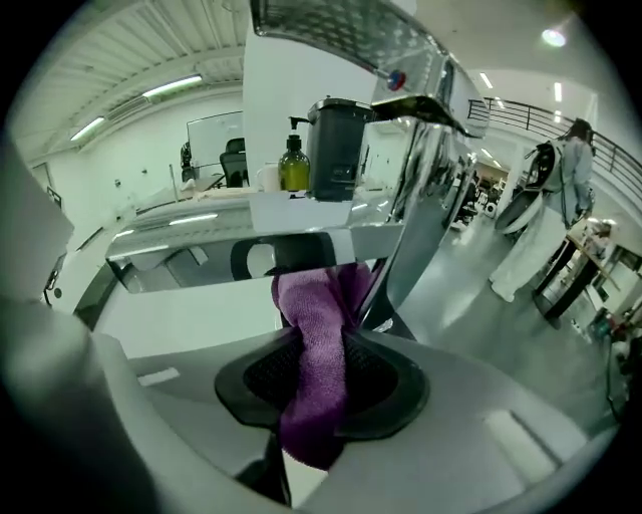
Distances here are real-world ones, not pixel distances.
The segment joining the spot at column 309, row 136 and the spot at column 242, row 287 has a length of 1201 mm.
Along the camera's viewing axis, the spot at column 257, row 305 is 164 mm out.
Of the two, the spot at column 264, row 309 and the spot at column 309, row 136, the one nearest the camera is the spot at column 264, row 309.
